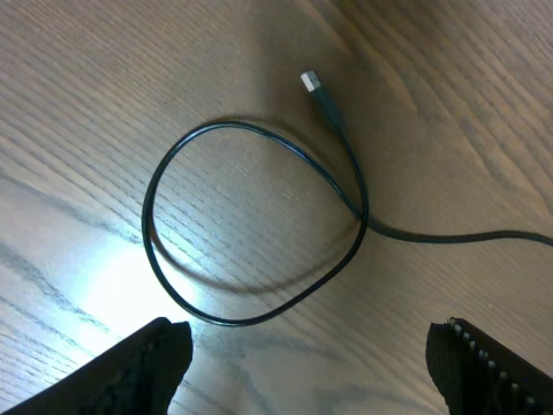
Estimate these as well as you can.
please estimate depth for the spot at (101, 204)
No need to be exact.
25 cm
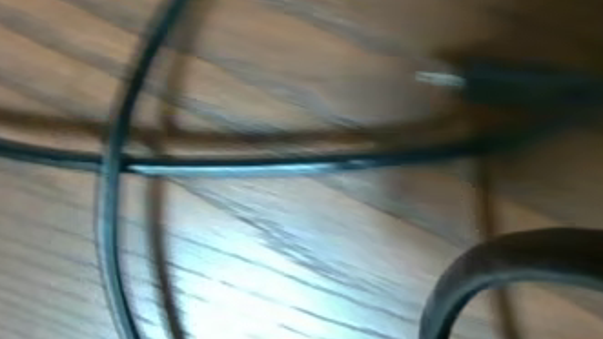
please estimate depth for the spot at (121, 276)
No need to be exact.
15 cm
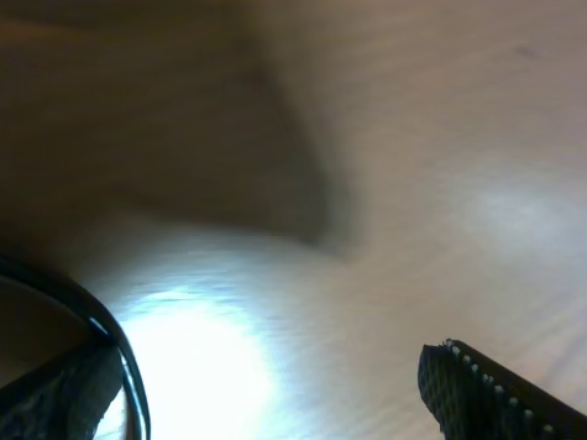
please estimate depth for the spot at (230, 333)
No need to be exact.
11 cm
